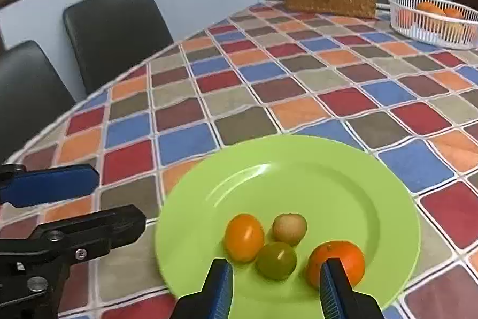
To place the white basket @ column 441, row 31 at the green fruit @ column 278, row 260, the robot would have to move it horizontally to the left in the image.
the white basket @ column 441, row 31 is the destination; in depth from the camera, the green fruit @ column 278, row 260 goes farther
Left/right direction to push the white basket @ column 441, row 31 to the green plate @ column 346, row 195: left.
